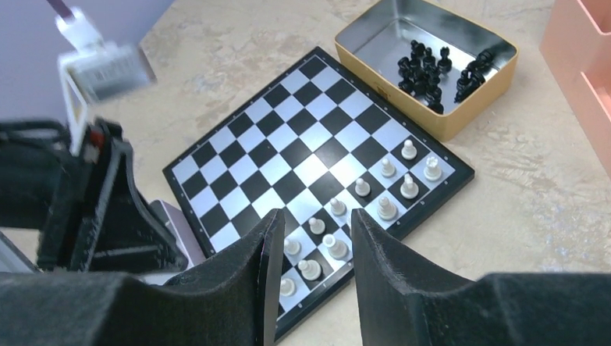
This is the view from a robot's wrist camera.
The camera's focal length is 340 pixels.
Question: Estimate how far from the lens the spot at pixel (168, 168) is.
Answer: 478mm.

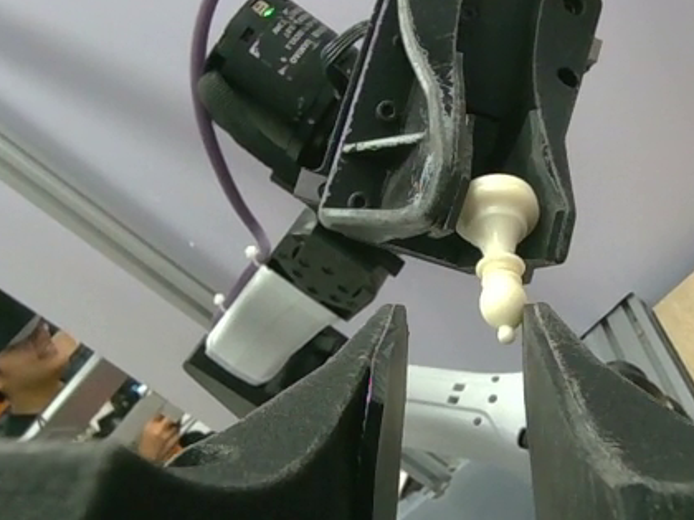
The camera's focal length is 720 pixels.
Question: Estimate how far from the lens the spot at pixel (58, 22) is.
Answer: 694mm.

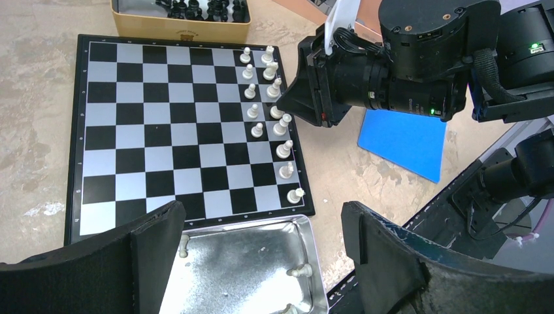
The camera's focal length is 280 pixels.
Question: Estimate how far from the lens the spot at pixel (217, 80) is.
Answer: 405mm.

